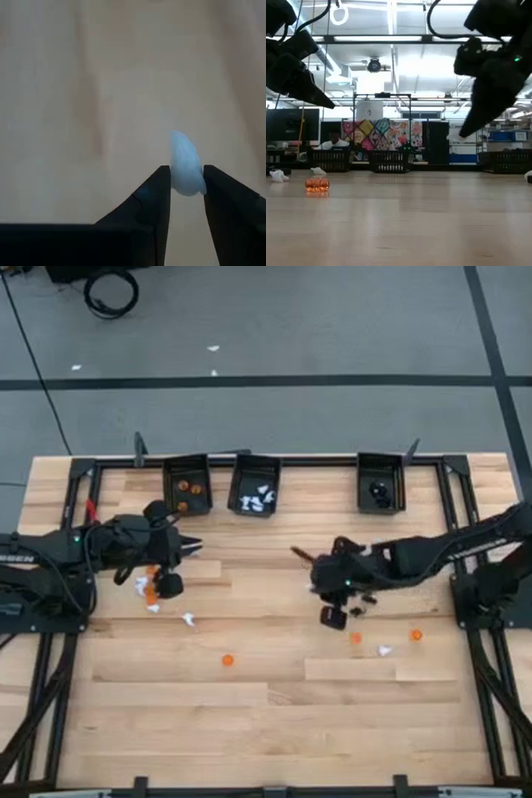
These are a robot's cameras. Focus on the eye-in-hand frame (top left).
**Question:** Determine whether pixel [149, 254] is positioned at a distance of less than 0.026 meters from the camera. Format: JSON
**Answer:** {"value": false}

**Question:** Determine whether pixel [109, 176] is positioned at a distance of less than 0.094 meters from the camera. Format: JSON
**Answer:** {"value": false}

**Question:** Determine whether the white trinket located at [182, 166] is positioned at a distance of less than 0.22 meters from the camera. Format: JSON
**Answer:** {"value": true}

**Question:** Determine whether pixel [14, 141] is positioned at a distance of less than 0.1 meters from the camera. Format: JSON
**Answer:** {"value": false}

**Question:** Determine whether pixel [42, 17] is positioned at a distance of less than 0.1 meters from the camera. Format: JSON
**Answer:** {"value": false}

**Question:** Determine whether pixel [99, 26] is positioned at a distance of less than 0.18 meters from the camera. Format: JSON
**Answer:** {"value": false}

